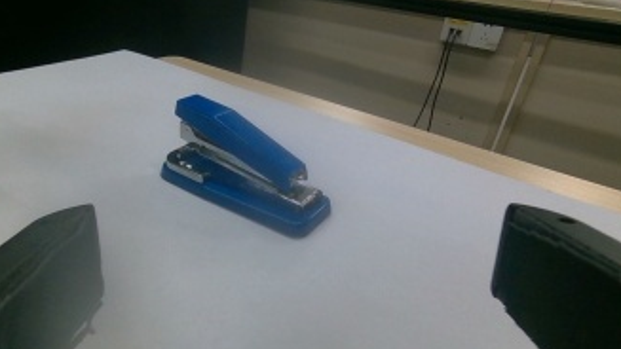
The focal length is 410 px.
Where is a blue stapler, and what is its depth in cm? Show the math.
Position in the image: (230, 167)
Edges: (183, 138), (329, 203)
Apparent size = √((329 − 183)² + (203 − 138)²) = 160 px
Actual size ≈ 12.5 cm
Depth = focal length × actual size / apparent size = 410 × 12.5 / 160 = 32.0 cm
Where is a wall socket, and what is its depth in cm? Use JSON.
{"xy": [479, 35], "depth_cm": 126.1}
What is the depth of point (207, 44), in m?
1.271
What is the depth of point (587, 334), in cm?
6.9
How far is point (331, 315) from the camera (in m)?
0.220
